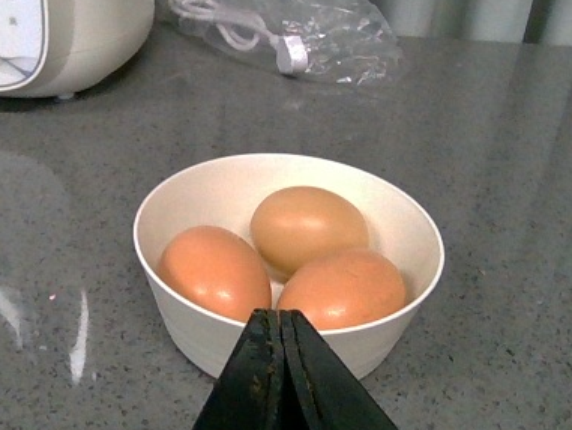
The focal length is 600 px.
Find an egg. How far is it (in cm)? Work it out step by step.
Location: (210, 266)
Edges: (168, 245), (270, 296)
Apparent size = sqrt((270 - 168)^2 + (296 - 245)^2) = 114 px
Real size ≈ 4.5 cm
Depth = focal length * real size / apparent size = 600 * 4.5 / 114 = 23.7 cm
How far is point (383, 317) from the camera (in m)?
0.21
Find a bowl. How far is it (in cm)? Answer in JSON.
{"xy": [221, 191], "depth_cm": 28.0}
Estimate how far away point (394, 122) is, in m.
0.44
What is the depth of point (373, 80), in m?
0.51
